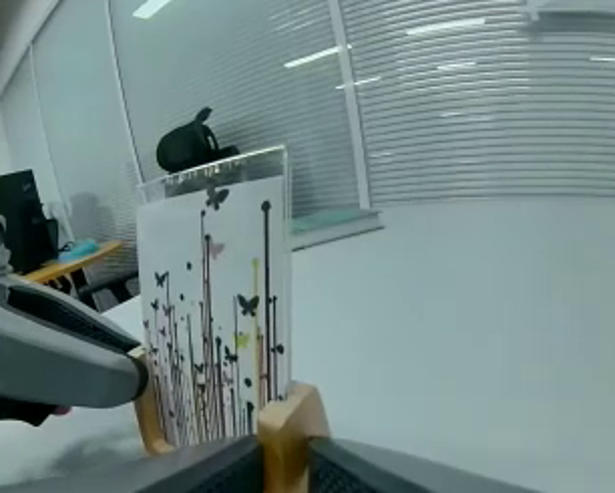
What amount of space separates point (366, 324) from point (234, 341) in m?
0.193

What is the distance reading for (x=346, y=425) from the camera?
16.3 centimetres

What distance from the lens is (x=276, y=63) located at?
0.988 meters

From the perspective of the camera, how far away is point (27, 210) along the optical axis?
3.832ft

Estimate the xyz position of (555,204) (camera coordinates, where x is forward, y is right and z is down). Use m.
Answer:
(0.639, 0.605, -0.121)

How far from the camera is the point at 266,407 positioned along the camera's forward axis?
3.94 inches

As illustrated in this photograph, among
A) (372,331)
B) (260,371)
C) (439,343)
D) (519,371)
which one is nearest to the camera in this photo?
(260,371)

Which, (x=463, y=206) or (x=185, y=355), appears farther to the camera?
(x=463, y=206)

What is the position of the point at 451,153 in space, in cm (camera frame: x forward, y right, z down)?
(83.0, 40.9, -27.1)

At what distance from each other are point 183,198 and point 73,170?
90.30 inches

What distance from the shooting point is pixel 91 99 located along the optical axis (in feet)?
4.822

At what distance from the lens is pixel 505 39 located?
68.0 cm

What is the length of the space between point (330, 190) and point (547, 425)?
3.132 feet

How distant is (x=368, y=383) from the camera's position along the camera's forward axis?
0.198 metres

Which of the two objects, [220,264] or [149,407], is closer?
[220,264]

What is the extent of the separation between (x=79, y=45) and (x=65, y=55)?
0.204 meters

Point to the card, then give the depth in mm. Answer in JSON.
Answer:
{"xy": [218, 310], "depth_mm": 111}

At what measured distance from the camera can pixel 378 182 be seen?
950mm
